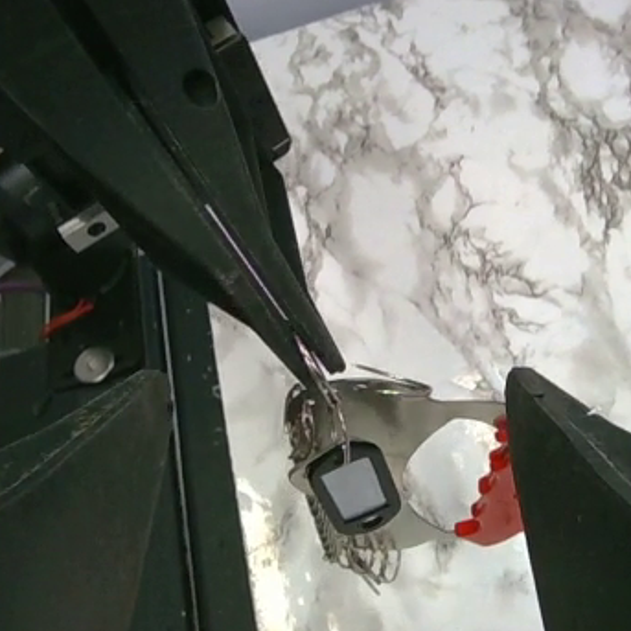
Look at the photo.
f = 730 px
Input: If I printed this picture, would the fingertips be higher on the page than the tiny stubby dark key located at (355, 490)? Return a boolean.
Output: True
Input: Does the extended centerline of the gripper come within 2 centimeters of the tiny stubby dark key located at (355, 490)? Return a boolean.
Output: False
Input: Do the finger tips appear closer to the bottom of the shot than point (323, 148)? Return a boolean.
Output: True
